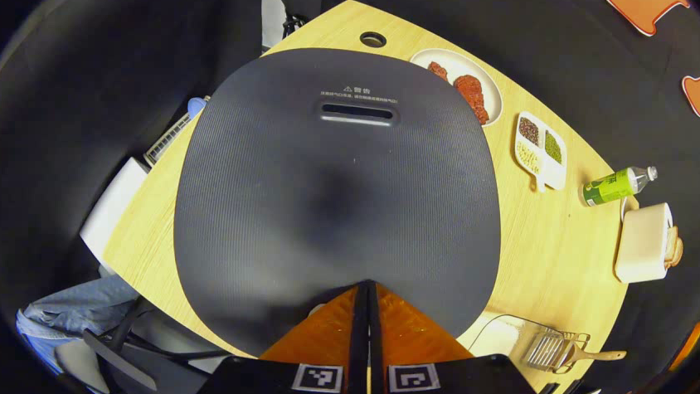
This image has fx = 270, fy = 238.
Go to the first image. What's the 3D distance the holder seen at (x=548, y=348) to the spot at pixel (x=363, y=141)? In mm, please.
601 mm
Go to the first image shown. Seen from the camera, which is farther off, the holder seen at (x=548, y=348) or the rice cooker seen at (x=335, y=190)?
The holder
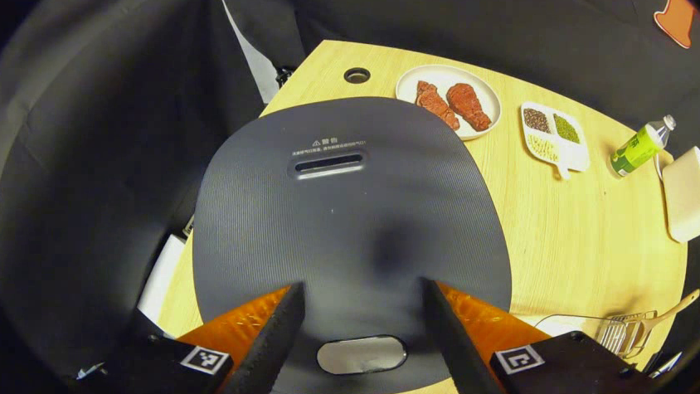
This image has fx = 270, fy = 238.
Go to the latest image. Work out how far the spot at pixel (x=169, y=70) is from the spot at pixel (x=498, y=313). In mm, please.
884 mm
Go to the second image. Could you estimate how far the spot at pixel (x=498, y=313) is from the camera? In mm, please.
105 mm
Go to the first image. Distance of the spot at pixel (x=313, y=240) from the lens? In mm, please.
143 mm
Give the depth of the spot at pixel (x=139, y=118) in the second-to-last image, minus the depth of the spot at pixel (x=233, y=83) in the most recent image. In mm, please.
-262 mm
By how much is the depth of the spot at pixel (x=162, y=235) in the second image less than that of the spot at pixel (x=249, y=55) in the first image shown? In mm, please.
204 mm
